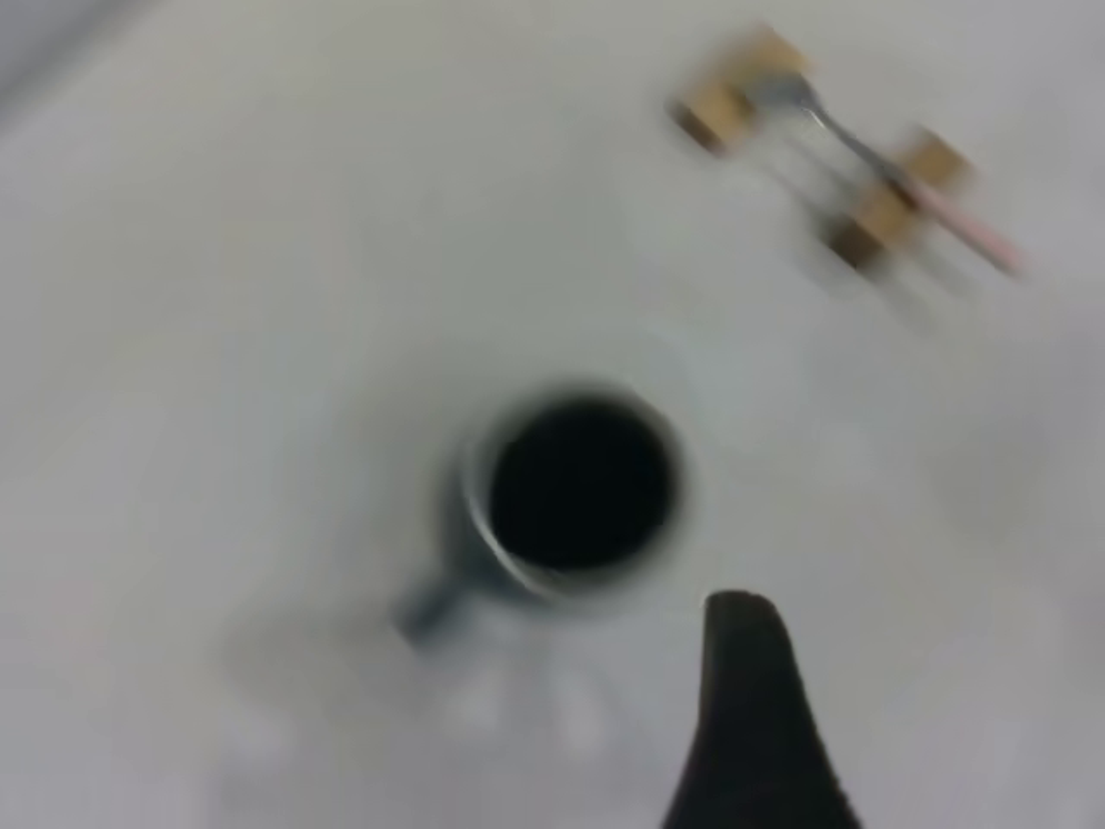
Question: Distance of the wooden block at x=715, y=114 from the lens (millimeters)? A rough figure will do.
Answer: 496 mm

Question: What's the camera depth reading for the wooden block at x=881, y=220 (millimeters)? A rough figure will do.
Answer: 491 mm

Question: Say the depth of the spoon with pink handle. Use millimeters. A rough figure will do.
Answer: 506 mm

